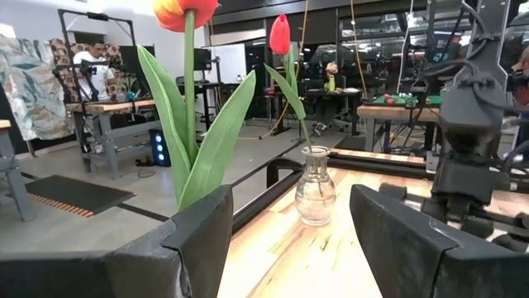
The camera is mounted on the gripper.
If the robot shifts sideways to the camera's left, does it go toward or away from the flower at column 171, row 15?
toward

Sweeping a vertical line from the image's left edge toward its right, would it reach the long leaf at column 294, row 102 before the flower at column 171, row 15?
no

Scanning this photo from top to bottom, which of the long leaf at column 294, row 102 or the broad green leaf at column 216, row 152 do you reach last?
the broad green leaf

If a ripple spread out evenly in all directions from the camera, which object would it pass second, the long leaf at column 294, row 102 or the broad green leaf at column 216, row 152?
the long leaf

